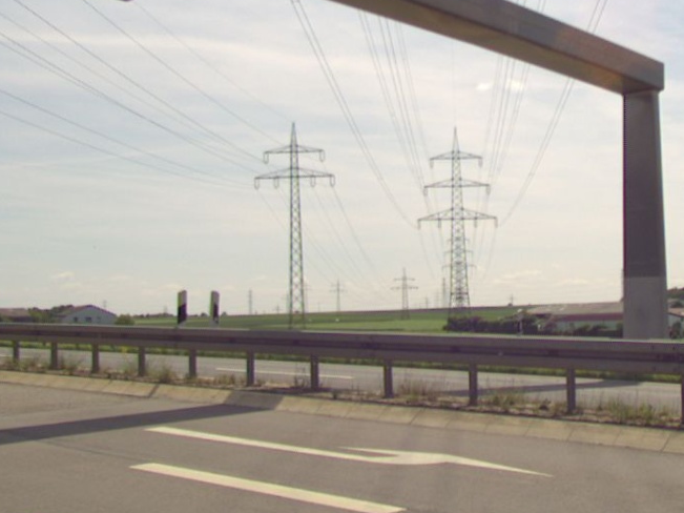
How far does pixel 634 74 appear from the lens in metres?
21.2

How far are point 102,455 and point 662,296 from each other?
14840 millimetres

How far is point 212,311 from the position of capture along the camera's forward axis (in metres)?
15.7

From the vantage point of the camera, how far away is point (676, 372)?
31.0 ft

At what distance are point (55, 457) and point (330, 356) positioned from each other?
4.06 m

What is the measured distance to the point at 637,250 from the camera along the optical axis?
21924mm

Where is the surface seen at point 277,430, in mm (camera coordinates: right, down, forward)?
(-646, 1768, 11054)

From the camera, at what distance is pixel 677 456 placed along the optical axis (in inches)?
343

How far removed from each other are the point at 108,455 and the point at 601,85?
15.0m

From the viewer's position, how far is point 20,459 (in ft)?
31.3

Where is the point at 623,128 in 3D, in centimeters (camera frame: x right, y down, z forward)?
(609, -268, 2221)

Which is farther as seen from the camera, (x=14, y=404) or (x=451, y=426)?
(x=14, y=404)

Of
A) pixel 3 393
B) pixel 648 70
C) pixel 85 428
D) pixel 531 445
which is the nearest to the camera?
pixel 531 445

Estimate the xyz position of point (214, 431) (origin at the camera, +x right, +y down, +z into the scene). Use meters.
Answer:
(-1.31, 1.79, 11.13)

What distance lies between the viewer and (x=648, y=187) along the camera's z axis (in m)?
21.8

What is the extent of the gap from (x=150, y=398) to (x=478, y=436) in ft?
19.7

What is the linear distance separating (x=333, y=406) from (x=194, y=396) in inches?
105

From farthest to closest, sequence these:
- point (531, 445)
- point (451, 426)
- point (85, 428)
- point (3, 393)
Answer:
point (3, 393) → point (85, 428) → point (451, 426) → point (531, 445)

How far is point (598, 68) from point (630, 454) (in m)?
13.0

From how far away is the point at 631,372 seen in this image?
9779 millimetres

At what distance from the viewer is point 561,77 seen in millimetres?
20788

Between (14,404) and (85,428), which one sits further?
(14,404)

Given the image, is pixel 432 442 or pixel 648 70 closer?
pixel 432 442
